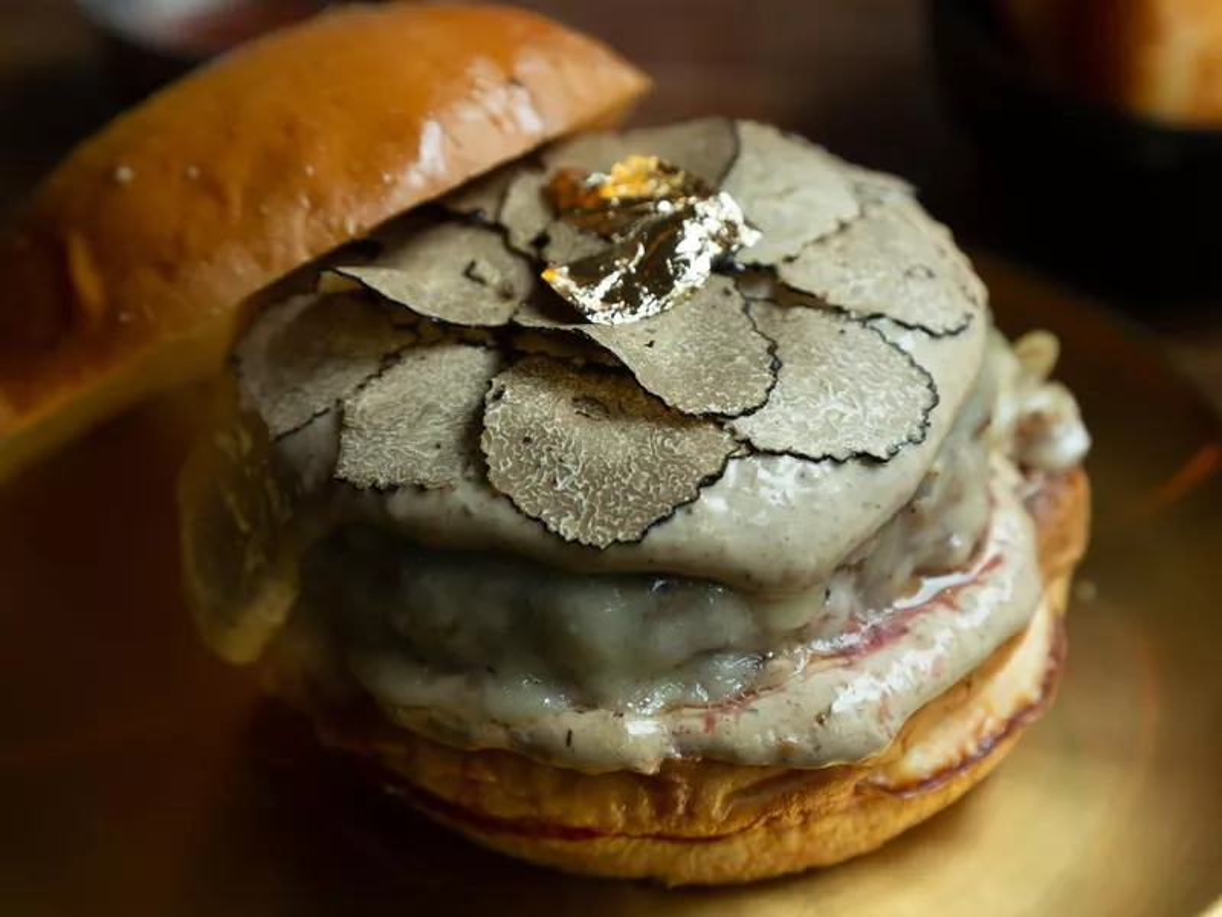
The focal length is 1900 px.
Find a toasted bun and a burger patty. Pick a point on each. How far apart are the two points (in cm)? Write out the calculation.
Toasted bun: at (738, 795), depth ≈ 26.7 cm
Burger patty: at (631, 612), depth ≈ 25.4 cm
Difference across the image ≈ 3.1 cm
Depth difference = 26.7 - 25.4 = 1.3 cm
Total distance = √(difference across the image² + depth difference²) = √(3.1² + 1.3²) = 3.4 cm
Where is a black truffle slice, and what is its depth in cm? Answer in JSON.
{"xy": [594, 450], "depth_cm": 25.0}
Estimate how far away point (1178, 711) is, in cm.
30.7
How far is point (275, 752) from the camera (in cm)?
30.8
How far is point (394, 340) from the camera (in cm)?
27.5
